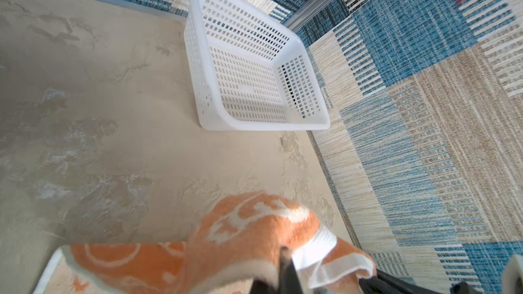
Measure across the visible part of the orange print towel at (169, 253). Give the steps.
Actual span: about 26.8 cm
Edge pixels: (64, 260), (346, 242)
Span in pixels = sqrt((346 - 64)^2 + (260 - 242)^2) = 283 px
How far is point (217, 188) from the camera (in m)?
0.338
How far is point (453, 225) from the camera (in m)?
0.498
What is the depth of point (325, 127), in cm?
49.0
